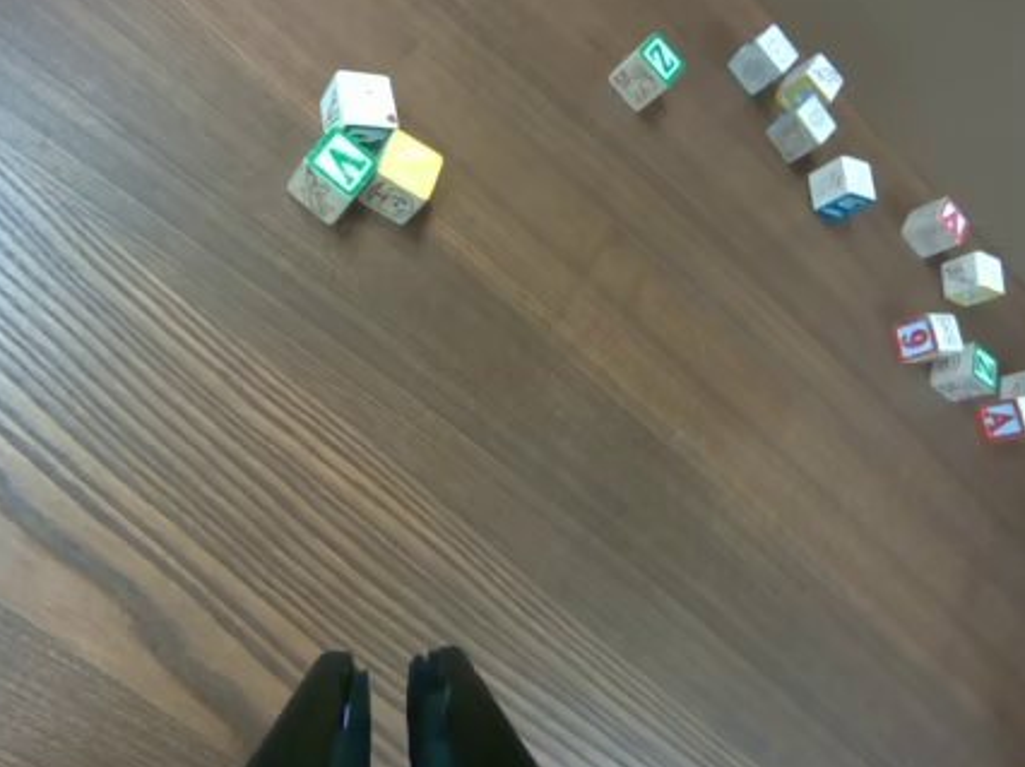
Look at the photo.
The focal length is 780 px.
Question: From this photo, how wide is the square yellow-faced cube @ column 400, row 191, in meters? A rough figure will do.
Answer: 0.03 m

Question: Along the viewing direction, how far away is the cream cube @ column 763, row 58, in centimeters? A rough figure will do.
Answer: 55 cm

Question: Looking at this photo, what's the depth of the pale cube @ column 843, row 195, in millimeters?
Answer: 556 mm

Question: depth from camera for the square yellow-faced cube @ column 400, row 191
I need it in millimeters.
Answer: 396 mm

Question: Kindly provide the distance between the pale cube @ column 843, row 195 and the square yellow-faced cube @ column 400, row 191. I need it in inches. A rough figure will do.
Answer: 14 in

